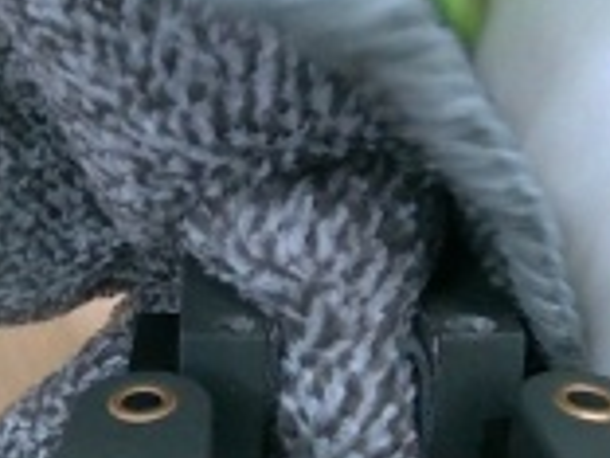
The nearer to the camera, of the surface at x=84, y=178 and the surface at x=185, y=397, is the surface at x=185, y=397.
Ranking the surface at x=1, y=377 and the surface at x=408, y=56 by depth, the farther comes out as the surface at x=1, y=377.
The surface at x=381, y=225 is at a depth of 8.1cm.
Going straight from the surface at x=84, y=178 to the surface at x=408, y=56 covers 3.9cm.
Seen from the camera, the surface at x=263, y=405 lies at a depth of 7.7cm.
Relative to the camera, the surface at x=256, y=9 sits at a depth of 7.4cm.
